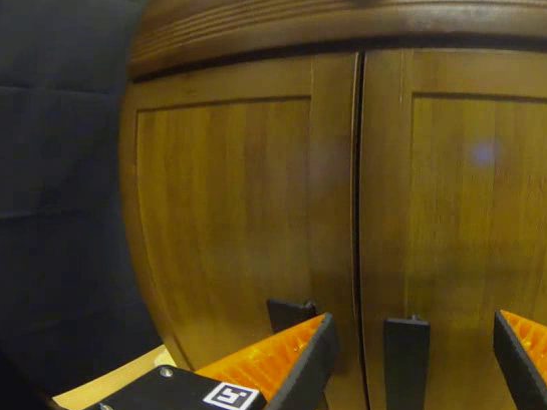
What's the distance to pixel x=460, y=210 from the camera position?
160 mm.

What's the distance to the shoe cabinet @ x=535, y=208 from the camera position?
135 mm.

What's the distance to pixel x=394, y=407 from the camera position?
225 mm.

